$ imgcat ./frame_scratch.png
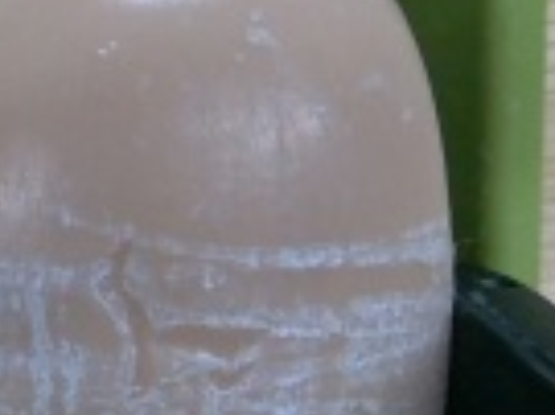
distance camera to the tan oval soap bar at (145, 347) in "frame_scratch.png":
3 inches
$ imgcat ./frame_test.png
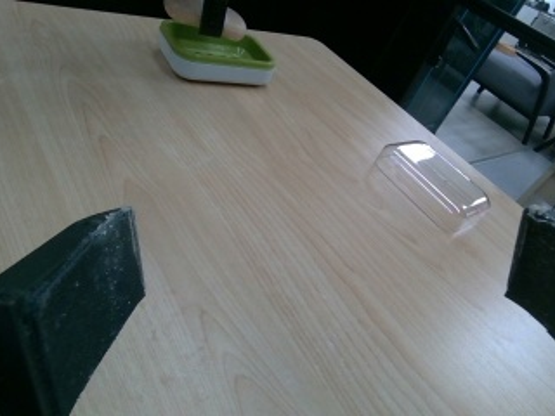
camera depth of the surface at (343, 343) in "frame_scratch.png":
3 inches
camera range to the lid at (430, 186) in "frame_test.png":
16 inches
